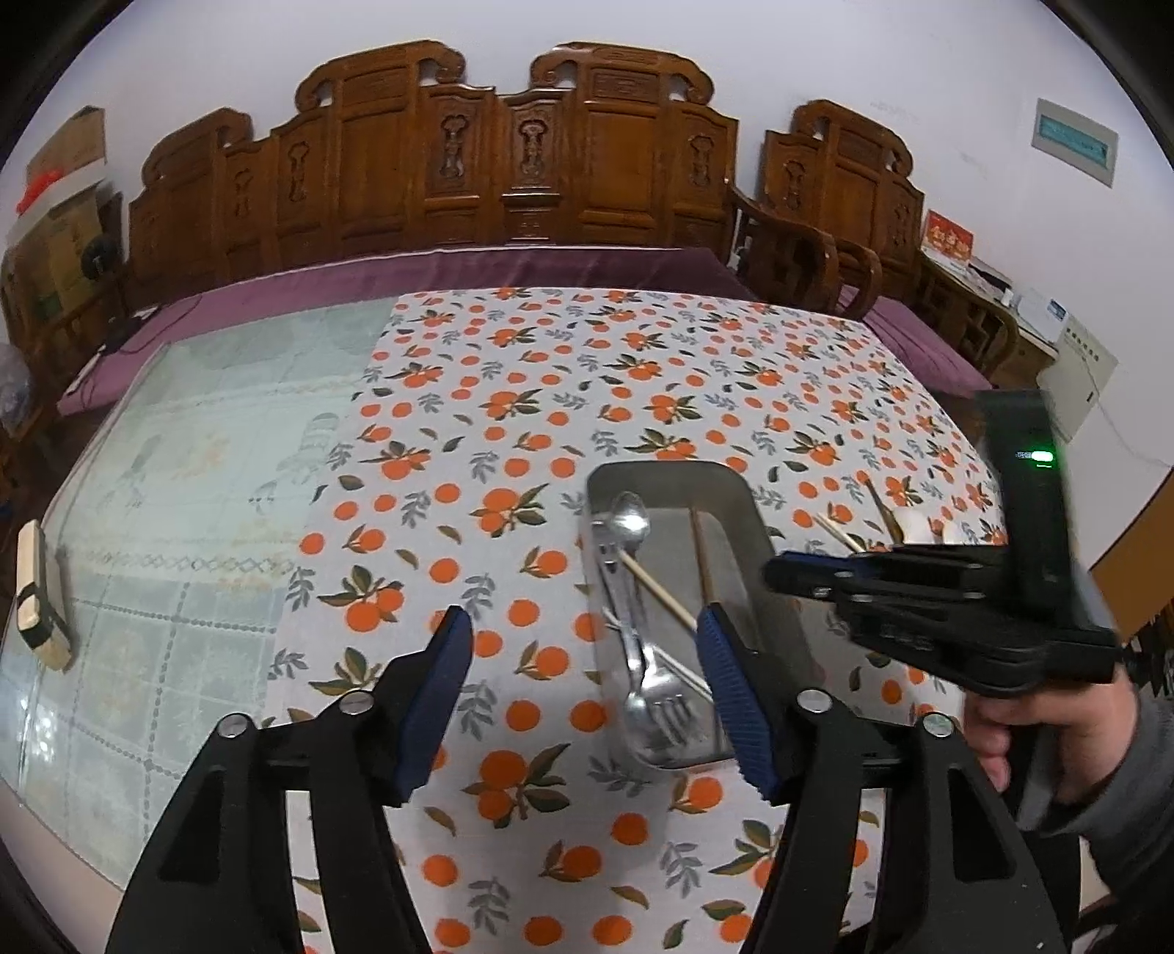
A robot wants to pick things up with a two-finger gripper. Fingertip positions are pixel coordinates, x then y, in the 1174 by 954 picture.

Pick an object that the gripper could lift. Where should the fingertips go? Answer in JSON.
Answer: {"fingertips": [[610, 774], [655, 749]]}

